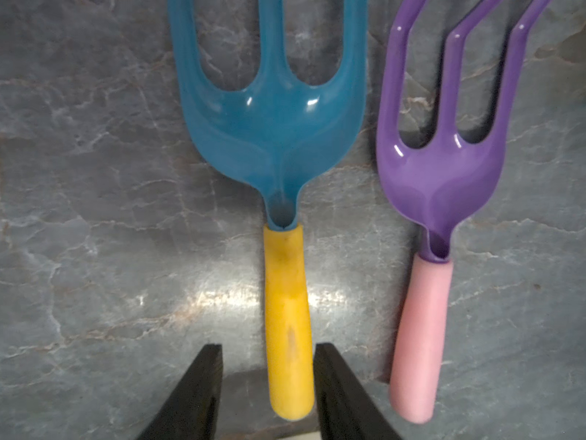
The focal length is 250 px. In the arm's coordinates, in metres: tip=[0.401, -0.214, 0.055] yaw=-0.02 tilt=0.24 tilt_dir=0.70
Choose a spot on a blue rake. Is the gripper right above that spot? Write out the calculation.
Blue rake: at (271, 125)
Going straight down, the gripper lands at: (250, 294)
Gap right in the picture: about 0.009 m
Gap up in the picture: about 0.080 m
Picture right, in the arm's axes = (cos(yaw), sin(yaw)) = (cos(-0.02), sin(-0.02)) = (1.000, -0.020)
Picture up, in the arm's axes = (-sin(yaw), cos(yaw)) = (0.020, 1.000)
Move = gap right * picture right + gap up * picture up = 0.009 * (1.000, -0.020) + 0.080 * (0.020, 1.000) = (0.011, 0.080) m
Target = tip + move = (0.401, -0.214) + (0.011, 0.080) = (0.412, -0.134) m
Length of the move = sqrt(0.011^2 + 0.080^2) = 0.081 m
Lined up (within 0.02 m)? 0.081 >= 0.02, so no
